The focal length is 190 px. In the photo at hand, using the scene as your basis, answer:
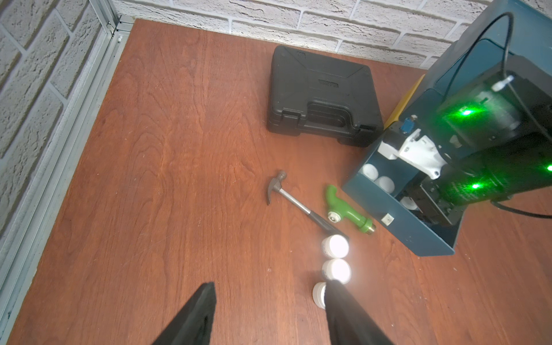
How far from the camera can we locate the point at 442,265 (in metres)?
0.358

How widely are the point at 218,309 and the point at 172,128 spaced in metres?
0.309

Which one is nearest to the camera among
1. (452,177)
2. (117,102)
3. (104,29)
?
(452,177)

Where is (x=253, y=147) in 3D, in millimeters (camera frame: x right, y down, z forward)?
(-38, -56, 389)

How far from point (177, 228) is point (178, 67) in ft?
1.128

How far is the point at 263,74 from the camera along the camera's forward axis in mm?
473

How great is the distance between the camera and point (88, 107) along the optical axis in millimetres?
386

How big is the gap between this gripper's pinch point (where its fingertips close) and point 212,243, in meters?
0.239

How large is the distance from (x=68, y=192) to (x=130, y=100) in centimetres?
18.9

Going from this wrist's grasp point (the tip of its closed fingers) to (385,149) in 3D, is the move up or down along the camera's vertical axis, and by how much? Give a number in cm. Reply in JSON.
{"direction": "up", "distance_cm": 9.2}

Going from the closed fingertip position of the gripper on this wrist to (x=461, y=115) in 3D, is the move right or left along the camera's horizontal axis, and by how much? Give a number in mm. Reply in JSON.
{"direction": "right", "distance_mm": 214}

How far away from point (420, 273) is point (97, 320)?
50.5 cm

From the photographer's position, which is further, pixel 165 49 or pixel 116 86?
pixel 165 49

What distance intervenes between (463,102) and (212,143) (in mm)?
370

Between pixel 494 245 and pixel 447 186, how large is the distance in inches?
10.79

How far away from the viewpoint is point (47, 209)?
0.312 metres

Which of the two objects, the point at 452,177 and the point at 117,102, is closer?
the point at 452,177

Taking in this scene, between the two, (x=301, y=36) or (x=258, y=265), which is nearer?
(x=258, y=265)

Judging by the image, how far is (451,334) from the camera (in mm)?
317

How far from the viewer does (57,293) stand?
10.04 inches

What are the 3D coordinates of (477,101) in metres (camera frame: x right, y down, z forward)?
(0.218, -0.075, 0.205)

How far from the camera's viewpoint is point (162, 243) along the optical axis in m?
0.297

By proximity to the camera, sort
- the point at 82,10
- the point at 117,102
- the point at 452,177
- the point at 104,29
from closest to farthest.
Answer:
1. the point at 452,177
2. the point at 117,102
3. the point at 82,10
4. the point at 104,29

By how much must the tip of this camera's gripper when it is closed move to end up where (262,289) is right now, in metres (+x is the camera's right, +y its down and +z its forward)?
(-0.016, 0.110, 0.200)

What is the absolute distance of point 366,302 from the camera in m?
0.313

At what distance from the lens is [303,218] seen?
349 millimetres

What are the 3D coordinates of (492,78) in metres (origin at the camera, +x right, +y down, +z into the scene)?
(0.220, -0.093, 0.193)
